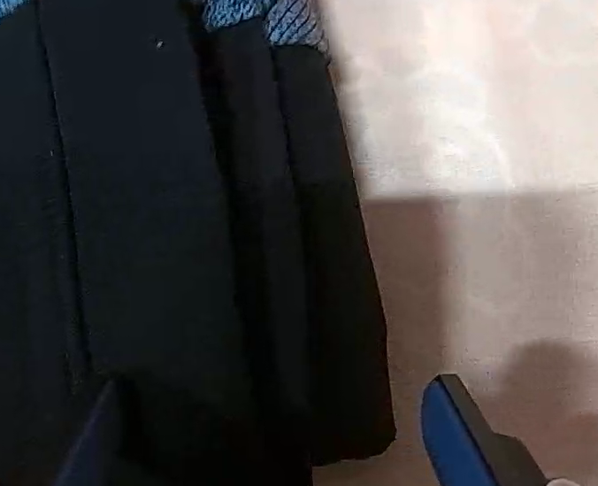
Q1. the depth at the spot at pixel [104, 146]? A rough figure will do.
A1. 13cm

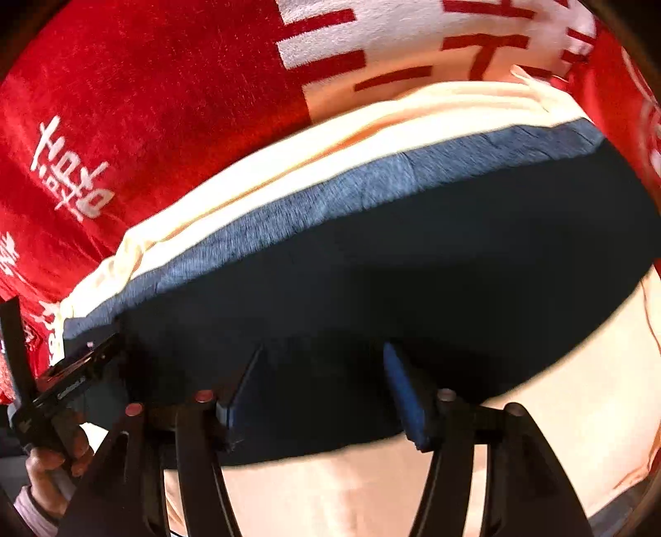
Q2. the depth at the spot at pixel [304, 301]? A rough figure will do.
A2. 14cm

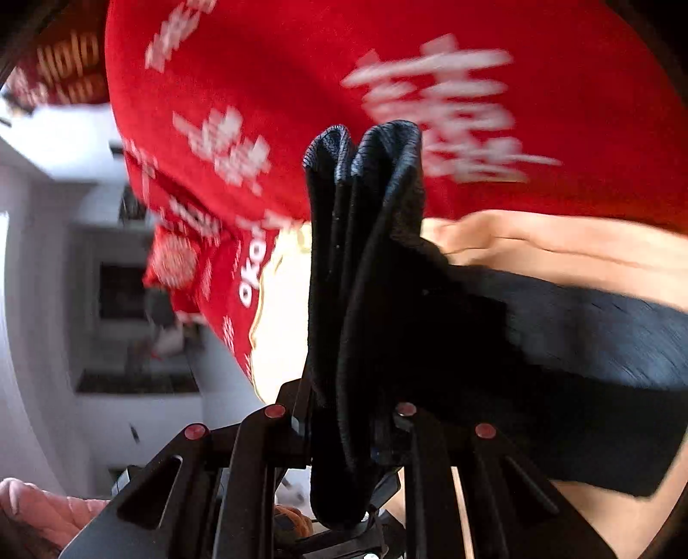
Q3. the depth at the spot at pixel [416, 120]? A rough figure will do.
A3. 20cm

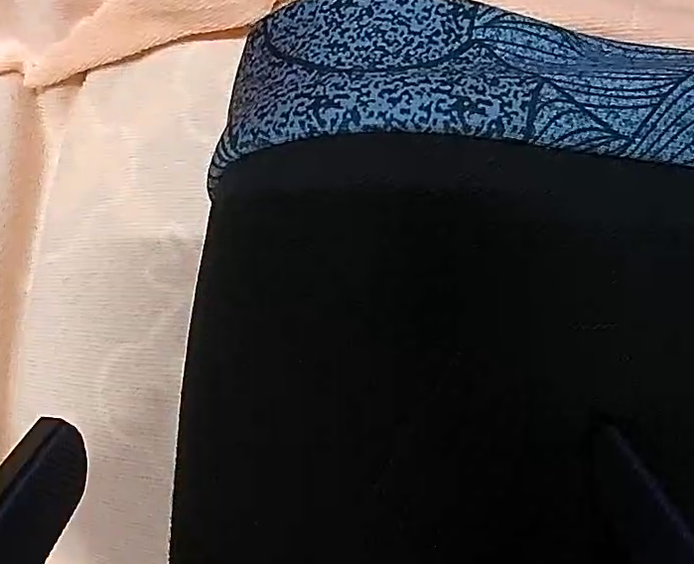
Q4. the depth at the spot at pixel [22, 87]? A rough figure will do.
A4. 22cm

